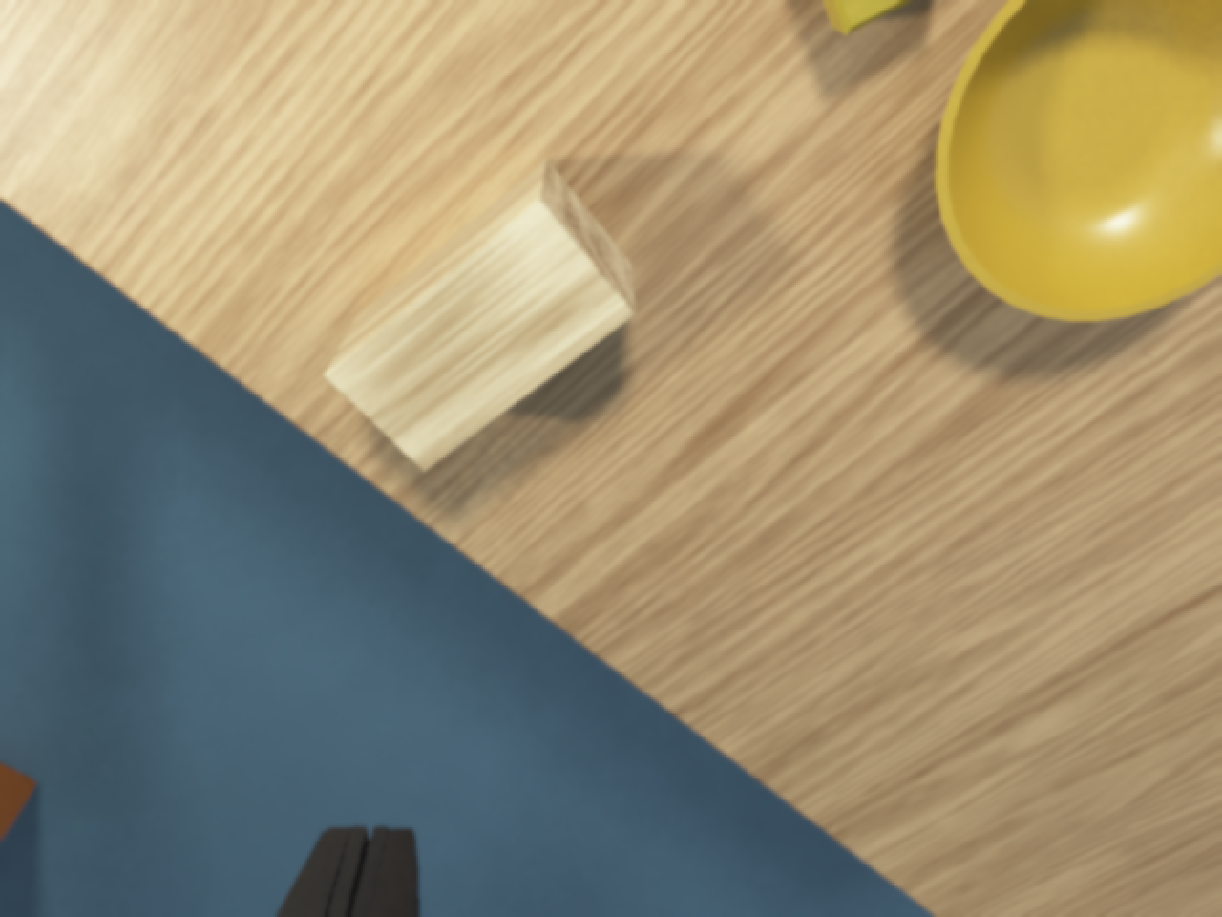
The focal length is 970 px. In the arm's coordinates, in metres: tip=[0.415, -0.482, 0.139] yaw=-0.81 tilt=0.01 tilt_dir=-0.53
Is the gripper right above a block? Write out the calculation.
Block: pixel (485, 319)
Where the gripper would land: (486, 350)
Error right in the picture ≈ 0.000 m
Error up in the picture ≈ 0.008 m
Picture right, in the arm's axes = (cos(yaw), sin(yaw)) = (cos(-0.81), sin(-0.81)) = (0.689, -0.724)
Picture up, in the arm's axes = (-sin(yaw), cos(yaw)) = (0.724, 0.689)
Move = error right × picture right + error up × picture up = 0.000 × (0.689, -0.724) + 0.008 × (0.724, 0.689) = (0.006, 0.006) m
New position = tip + move = (0.415, -0.482) + (0.006, 0.006) = (0.421, -0.476) m
Distance to move = √(0.006² + 0.006²) = 0.008 m
Lined up (within 0.02 m)? 0.008 < 0.02, so yes
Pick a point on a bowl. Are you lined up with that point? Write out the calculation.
Bowl: pixel (1087, 155)
Where the gripper would land: (486, 350)
Error right in the picture ≈ 0.164 m
Error up in the picture ≈ 0.046 m
Picture right, in the arm's axes = (cos(yaw), sin(yaw)) = (cos(-0.81), sin(-0.81)) = (0.689, -0.724)
Picture up, in the arm's axes = (-sin(yaw), cos(yaw)) = (0.724, 0.689)
Move = error right × picture right + error up × picture up = 0.164 × (0.689, -0.724) + 0.046 × (0.724, 0.689) = (0.146, -0.087) m
New position = tip + move = (0.415, -0.482) + (0.146, -0.087) = (0.561, -0.569) m
Distance to move = √(0.146² + (-0.087)²) = 0.170 m
Lined up (within 0.02 m)? 0.170 ≥ 0.02, so no
